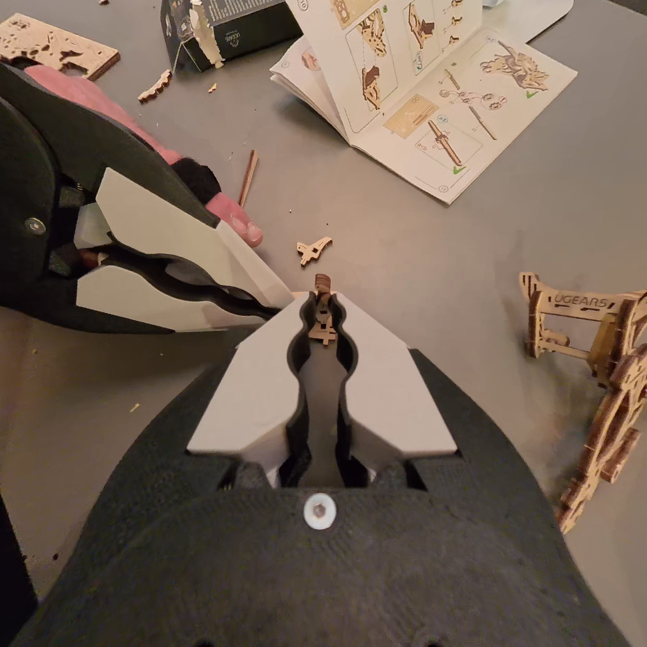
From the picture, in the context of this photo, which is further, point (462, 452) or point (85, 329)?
point (85, 329)

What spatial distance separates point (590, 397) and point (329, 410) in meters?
0.136

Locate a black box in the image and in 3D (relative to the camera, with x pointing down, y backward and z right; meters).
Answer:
[227,31], at (-0.247, -0.230, -0.081)

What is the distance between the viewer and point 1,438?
15.6 centimetres

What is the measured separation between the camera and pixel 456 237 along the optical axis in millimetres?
176

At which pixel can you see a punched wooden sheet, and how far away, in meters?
(59,49), 0.268 meters

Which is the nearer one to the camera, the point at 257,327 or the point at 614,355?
the point at 614,355

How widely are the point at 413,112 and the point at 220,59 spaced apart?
18.3cm

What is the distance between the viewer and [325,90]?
7.99 inches

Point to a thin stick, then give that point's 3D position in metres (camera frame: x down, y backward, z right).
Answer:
(248, 177), at (-0.108, -0.200, -0.055)

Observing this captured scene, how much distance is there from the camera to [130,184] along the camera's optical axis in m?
0.102

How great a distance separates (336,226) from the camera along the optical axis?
0.186 meters

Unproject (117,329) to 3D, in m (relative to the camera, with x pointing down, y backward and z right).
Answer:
(0.003, -0.129, -0.098)

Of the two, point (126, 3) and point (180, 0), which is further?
point (126, 3)

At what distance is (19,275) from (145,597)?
13.1 centimetres

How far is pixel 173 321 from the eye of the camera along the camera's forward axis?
132 millimetres

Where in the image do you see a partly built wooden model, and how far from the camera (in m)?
[595, 367], 0.124 m

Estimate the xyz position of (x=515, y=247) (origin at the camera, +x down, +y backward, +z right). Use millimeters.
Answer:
(-48, -171, 121)

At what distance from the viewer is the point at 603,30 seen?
227mm

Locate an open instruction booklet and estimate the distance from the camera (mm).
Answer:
(437, 98), 209 mm

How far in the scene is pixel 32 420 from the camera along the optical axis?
158 mm

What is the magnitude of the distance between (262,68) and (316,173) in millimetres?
135
